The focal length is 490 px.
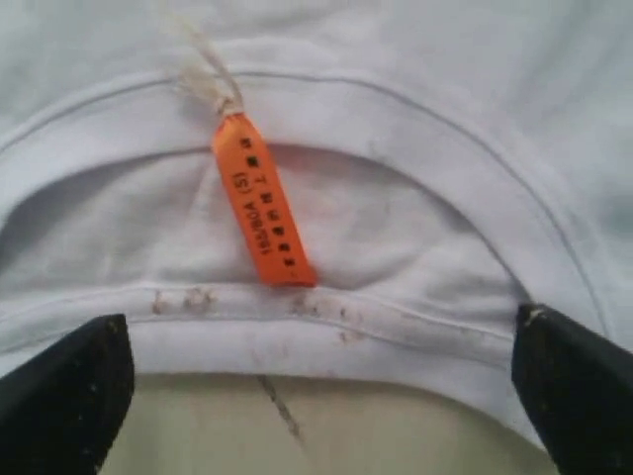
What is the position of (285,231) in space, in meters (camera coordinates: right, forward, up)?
(-0.008, 0.136, -0.004)

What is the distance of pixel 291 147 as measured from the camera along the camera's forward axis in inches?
5.39

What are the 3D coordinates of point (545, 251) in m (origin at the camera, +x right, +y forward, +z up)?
(0.066, 0.141, -0.010)

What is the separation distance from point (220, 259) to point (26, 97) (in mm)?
72

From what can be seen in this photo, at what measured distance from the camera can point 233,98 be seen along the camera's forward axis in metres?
0.134

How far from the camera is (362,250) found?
0.145 meters

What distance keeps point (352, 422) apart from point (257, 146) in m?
0.092

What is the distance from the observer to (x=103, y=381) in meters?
0.105

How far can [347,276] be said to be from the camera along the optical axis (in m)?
0.146

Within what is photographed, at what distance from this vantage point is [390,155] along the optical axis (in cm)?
13.7

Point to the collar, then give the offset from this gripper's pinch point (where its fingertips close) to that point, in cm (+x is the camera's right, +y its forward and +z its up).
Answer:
[326, 328], offset (0.2, 2.9, -0.2)

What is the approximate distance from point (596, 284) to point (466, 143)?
5.6cm

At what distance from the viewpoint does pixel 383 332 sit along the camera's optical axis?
148 mm

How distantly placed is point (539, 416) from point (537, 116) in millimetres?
78

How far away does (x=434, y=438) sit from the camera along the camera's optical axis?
15.6 centimetres
